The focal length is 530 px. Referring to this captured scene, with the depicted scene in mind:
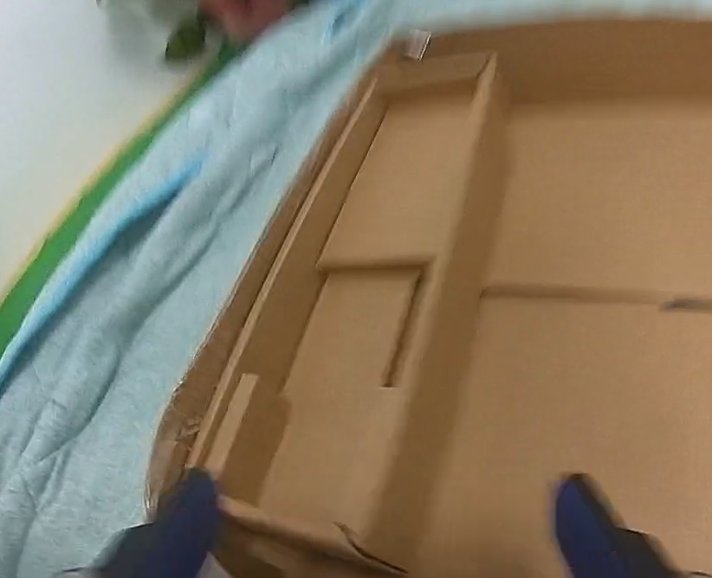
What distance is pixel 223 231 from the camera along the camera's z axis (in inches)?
18.55

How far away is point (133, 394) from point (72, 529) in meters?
0.11

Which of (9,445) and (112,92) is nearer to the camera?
(9,445)

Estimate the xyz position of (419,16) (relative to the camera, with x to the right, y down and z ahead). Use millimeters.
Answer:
(79, -362, 646)

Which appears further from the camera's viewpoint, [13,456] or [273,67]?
[273,67]

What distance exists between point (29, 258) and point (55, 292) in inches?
12.96

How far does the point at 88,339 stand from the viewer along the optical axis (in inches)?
16.48

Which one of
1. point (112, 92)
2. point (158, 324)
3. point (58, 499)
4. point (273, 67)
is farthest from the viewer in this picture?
point (112, 92)

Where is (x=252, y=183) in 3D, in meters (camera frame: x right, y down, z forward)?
(-0.099, -0.102, 0.504)

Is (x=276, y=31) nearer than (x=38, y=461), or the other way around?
(x=38, y=461)

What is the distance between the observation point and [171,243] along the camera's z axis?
47.3cm

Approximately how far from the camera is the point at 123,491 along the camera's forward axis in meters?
0.32

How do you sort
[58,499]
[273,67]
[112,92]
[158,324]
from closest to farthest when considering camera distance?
[58,499] < [158,324] < [273,67] < [112,92]

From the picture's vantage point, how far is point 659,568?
0.07 meters

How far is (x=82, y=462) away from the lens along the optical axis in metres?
0.36

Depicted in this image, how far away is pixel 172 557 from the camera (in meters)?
0.09

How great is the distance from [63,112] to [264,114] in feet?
1.32

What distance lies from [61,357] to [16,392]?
2.22 inches

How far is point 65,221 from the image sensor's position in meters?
0.75

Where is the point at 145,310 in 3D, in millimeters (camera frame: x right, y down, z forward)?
(-186, 16, 449)

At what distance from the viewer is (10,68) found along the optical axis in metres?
0.62

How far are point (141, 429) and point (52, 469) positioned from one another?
10.3 cm

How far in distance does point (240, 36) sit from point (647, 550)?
94.4 cm
